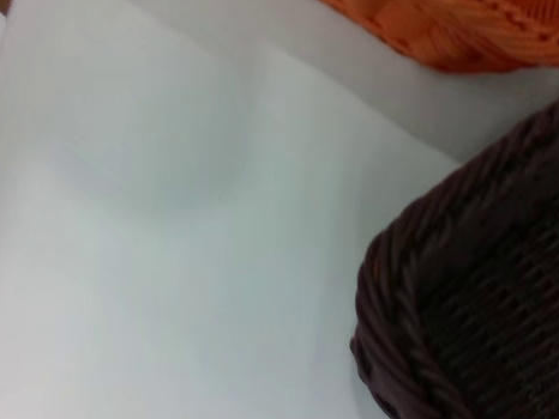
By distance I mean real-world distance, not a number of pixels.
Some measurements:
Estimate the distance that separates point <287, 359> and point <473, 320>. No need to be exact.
roughly 8 cm

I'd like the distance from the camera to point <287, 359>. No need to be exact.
roughly 30 cm

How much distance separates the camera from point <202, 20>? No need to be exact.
roughly 33 cm

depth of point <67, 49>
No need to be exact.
roughly 31 cm

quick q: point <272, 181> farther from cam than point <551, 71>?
no

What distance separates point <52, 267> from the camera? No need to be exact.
roughly 29 cm

